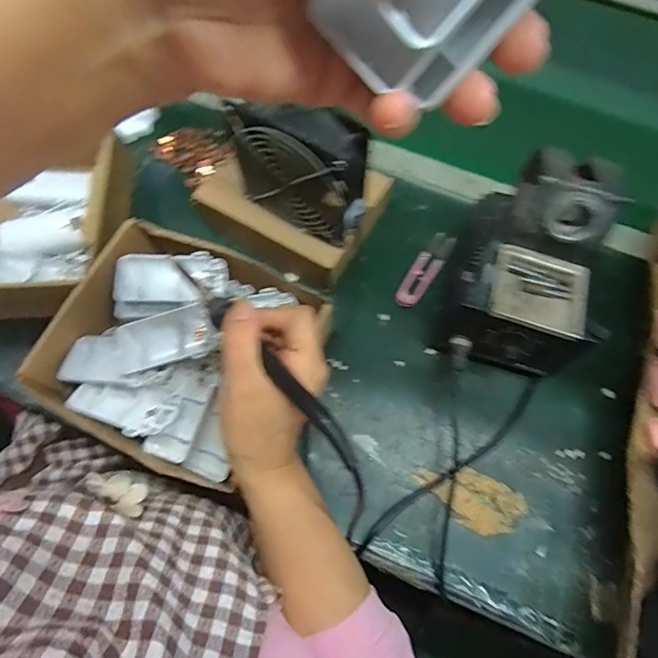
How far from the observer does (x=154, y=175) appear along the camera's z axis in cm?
52.6

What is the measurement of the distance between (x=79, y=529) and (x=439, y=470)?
0.29 metres

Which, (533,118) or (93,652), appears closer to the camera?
(93,652)

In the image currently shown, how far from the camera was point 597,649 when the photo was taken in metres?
0.36

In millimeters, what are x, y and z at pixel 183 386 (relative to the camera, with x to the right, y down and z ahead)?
(-129, 51, 394)

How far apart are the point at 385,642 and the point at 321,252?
339 mm

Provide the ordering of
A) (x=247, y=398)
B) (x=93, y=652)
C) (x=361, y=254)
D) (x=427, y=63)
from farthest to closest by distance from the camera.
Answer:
(x=361, y=254) > (x=247, y=398) > (x=93, y=652) > (x=427, y=63)

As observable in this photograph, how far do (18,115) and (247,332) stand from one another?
153mm

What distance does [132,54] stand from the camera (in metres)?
0.15

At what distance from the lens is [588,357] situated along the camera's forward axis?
44.8 centimetres

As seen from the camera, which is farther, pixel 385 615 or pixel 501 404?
pixel 501 404

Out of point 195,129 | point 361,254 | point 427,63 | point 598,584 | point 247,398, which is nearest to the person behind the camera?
point 427,63

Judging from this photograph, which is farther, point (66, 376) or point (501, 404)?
point (501, 404)

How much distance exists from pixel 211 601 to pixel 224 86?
0.866 feet

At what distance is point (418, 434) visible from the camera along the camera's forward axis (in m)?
0.42

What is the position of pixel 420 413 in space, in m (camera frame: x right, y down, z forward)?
(0.089, 0.082, 0.429)

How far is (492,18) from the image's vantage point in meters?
0.13

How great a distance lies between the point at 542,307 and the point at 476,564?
228 mm

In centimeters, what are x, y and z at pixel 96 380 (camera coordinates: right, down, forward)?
(-20.0, 4.4, 38.1)

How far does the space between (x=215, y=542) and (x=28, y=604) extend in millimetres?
109

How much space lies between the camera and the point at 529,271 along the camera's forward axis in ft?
1.24

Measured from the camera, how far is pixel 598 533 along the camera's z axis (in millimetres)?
394

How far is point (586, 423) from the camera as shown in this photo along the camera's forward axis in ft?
1.42
